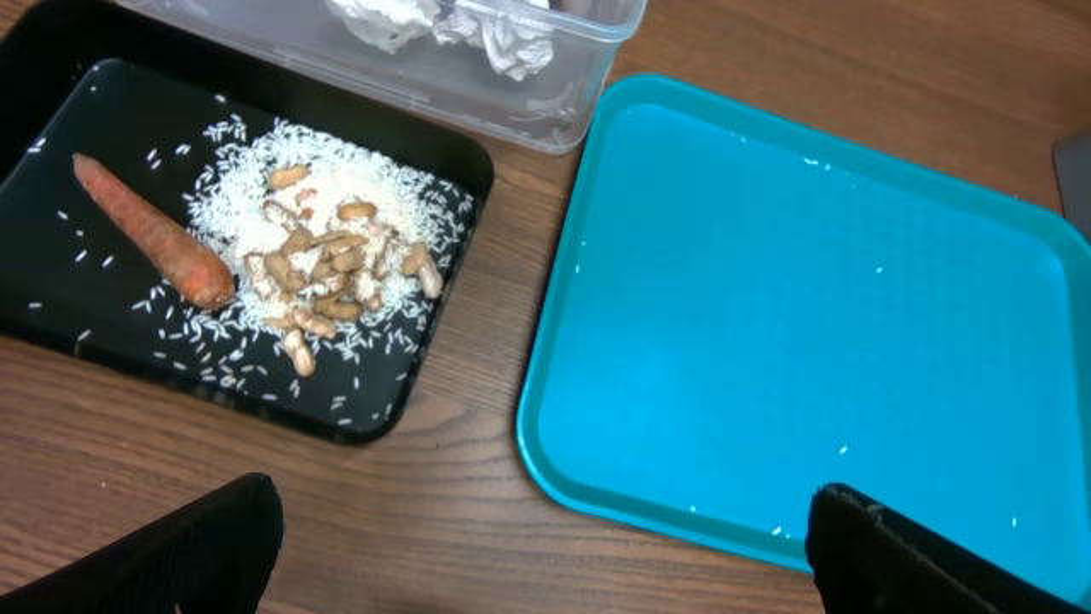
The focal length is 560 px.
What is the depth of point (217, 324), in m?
0.30
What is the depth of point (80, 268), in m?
0.30
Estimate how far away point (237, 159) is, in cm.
33.3
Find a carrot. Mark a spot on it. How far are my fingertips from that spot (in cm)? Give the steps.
Where the fingertips would meet: pixel (541, 504), depth ≈ 9.5 cm
Carrot: pixel (188, 263), depth ≈ 28.3 cm
Forward = object depth − fingertip depth = 28.3 − 9.5 = 18.8 cm
Right of the fingertips ≈ -18.4 cm
Down from the fingertips ≈ -5.7 cm
Straight-line distance = √(forward² + right² + down²) = √(18.8² + (-18.4)² + (-5.7)²) = 26.9 cm
